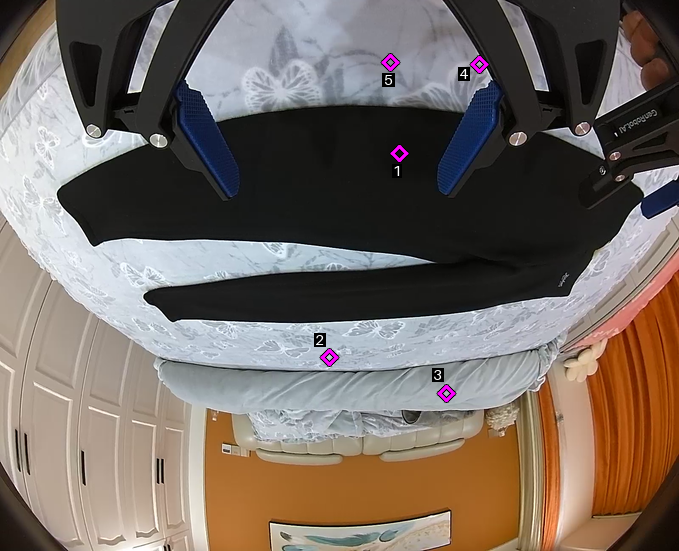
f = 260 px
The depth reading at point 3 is ninety-two centimetres.
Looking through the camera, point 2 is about seventy-five centimetres away.
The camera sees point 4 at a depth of fifteen centimetres.
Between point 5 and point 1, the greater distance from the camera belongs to point 1.
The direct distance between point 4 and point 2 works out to seventy-six centimetres.
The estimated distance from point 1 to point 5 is nine centimetres.
